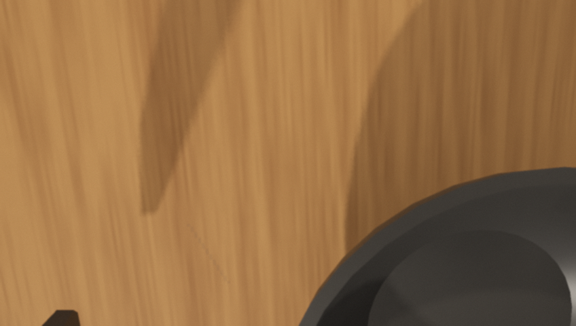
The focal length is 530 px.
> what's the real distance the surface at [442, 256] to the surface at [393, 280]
0.013 metres
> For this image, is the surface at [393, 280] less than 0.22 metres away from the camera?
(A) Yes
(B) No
(A) Yes
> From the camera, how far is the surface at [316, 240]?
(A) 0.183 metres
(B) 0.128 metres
(B) 0.128 metres
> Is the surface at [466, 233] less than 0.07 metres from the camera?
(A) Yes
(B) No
(B) No
